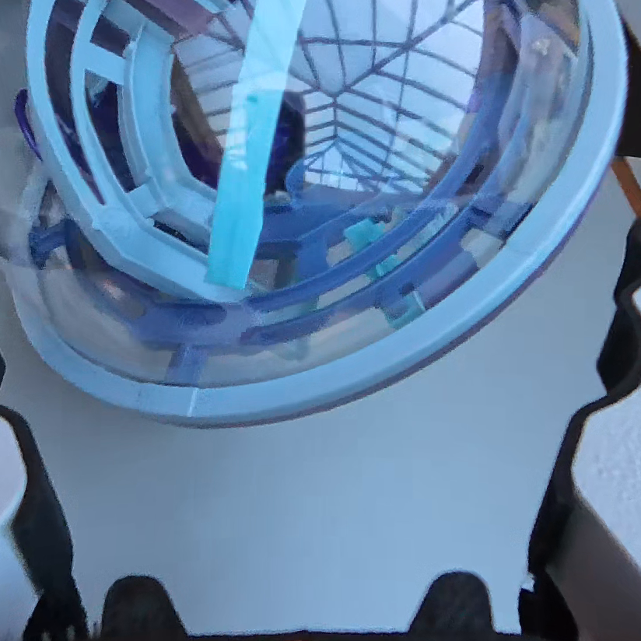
Q1. Give the depth of the point at (148, 503) relative to the camera.
[A] 21 centimetres [B] 14 centimetres
A1. A

Q2. How far back from the lens is the point at (546, 170)?
[A] 12 centimetres [B] 5 centimetres
A2. A

Q3. What depth does the camera see the point at (446, 246) at?
[A] 6 centimetres [B] 11 centimetres
A3. B

